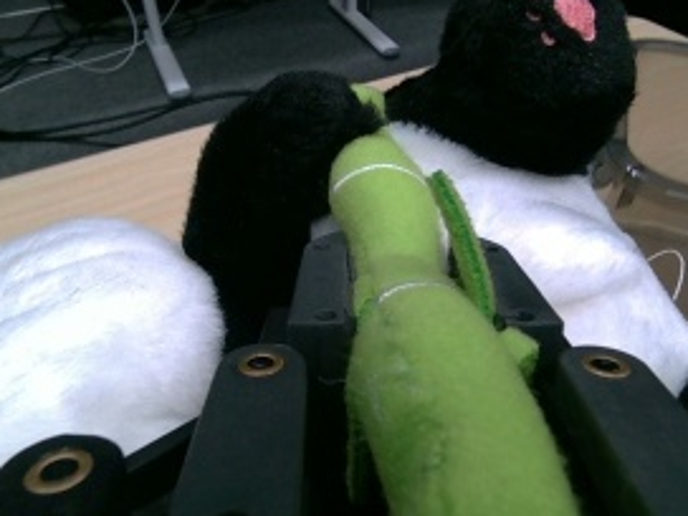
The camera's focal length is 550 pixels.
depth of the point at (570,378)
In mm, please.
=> That's 69 mm.
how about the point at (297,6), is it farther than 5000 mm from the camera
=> no
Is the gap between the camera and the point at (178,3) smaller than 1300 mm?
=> no
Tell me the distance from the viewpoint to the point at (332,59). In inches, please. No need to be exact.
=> The point at (332,59) sits about 76 in away.
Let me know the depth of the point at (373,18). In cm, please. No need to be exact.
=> I'd say 219 cm.
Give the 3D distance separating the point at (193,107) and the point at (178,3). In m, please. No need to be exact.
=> Close to 0.73 m.
